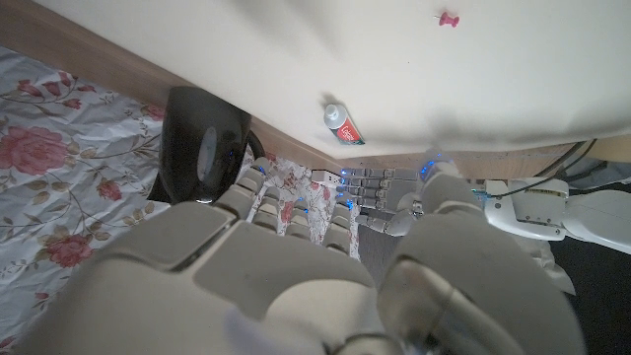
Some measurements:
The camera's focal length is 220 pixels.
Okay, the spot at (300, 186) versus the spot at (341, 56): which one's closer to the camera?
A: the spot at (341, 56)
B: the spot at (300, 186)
A

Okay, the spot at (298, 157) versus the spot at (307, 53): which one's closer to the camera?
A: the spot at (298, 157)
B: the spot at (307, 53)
B

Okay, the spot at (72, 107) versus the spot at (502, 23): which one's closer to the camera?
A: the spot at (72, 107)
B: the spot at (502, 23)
B

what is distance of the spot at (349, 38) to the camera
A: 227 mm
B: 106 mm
A

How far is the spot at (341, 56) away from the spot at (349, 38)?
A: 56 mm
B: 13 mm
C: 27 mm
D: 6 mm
C

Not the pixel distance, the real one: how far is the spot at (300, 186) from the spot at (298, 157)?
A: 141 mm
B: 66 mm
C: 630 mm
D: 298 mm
A

